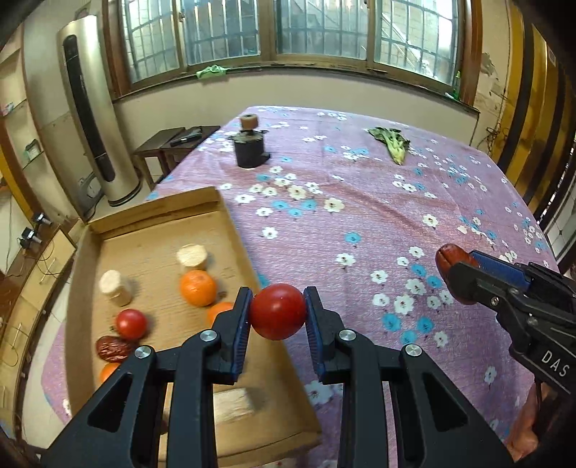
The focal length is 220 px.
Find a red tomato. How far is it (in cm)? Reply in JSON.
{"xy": [277, 310], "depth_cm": 9.7}
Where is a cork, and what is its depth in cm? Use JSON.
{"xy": [249, 122], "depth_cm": 34.7}
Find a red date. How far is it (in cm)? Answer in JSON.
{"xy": [110, 348], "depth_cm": 13.8}
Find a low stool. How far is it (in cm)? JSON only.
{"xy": [172, 143], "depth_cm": 117.9}
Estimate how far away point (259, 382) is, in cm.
15.7
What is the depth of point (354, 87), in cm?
100.9
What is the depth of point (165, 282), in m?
0.220
